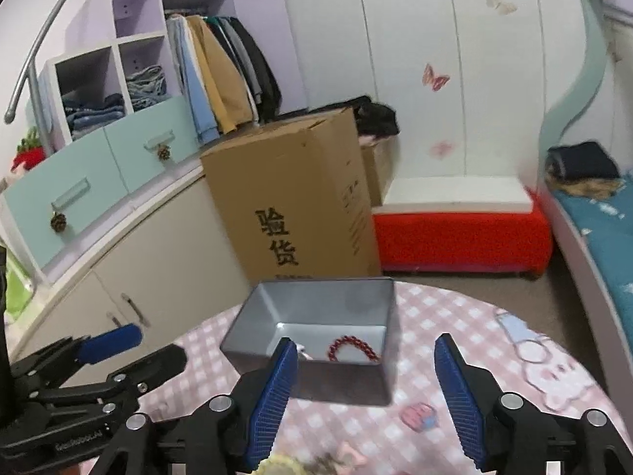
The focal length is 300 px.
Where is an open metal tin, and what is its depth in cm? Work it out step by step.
Pixel: (318, 305)
Endpoints: (307, 400), (312, 278)
Span in pixels = sqrt((312 - 307)^2 + (400 - 278)^2) = 122 px
Real span ≈ 11.5 cm
Distance from the camera = focal length * real span / span in pixels = 300 * 11.5 / 122 = 28.3 cm
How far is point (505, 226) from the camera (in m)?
1.14
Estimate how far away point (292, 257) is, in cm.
101.3
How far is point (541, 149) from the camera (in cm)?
117.9
